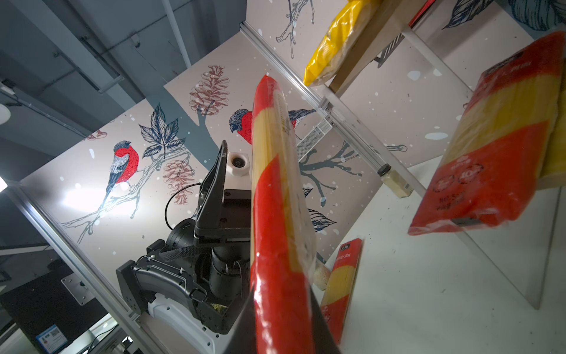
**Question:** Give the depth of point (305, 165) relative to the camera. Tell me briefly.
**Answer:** 87.0 centimetres, roughly.

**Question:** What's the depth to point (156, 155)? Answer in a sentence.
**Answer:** That's 76.9 centimetres.

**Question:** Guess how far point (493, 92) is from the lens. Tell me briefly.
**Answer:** Close to 23.8 centimetres.

